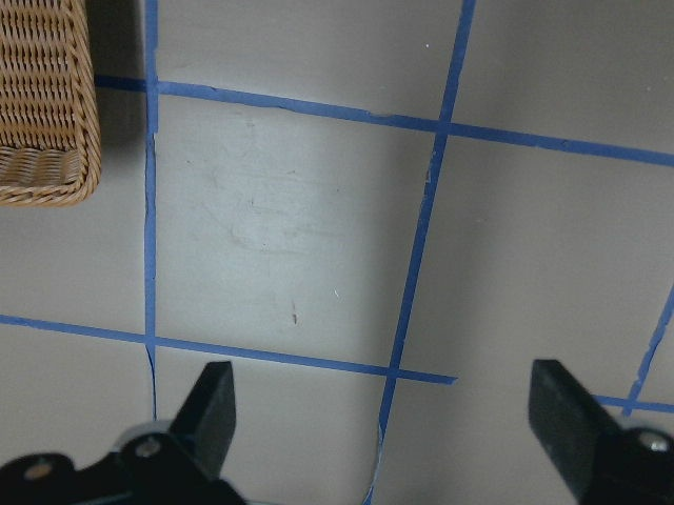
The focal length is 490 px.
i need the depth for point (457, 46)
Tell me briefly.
The depth is 0.383 m.
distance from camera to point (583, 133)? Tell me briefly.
Point (583, 133) sits about 0.402 m away.
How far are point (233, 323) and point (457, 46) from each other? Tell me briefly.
Best guess: 0.314 m.
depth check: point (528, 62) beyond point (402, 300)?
no
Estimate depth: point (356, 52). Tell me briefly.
The camera is 0.387 m from point (356, 52).
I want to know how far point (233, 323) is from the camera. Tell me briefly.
Around 0.474 m.
